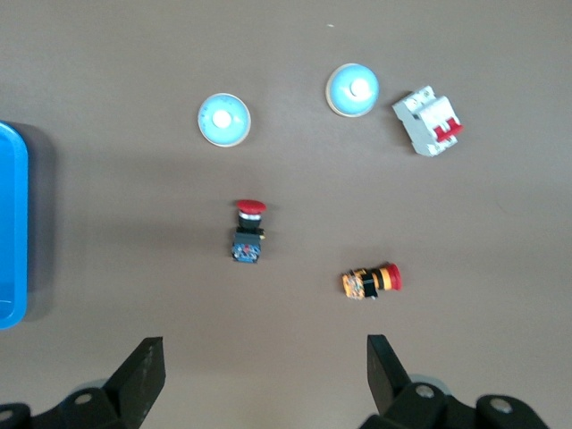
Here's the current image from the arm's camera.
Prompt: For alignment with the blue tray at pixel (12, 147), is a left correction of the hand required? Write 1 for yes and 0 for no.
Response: 1

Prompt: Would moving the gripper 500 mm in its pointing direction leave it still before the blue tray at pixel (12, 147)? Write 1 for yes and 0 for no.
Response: 0

